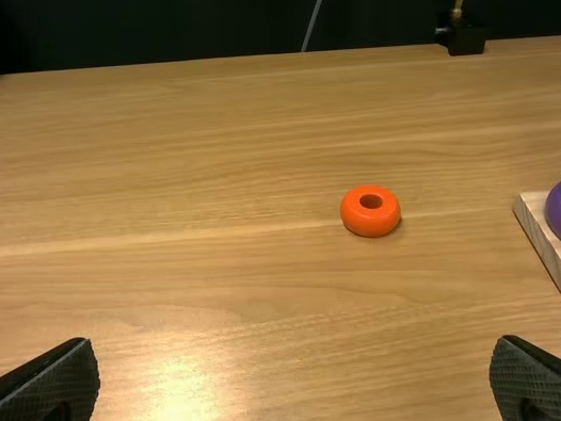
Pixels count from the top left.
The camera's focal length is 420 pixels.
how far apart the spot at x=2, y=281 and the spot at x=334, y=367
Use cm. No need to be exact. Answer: approx. 23 cm
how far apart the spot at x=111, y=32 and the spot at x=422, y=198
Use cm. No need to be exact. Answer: approx. 48 cm
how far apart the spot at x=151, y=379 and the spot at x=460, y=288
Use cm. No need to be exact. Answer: approx. 19 cm
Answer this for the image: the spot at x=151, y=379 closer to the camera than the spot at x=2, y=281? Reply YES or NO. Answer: YES
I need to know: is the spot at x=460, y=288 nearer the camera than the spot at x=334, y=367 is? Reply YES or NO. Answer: NO
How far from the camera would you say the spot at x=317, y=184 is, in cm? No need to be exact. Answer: approx. 35 cm
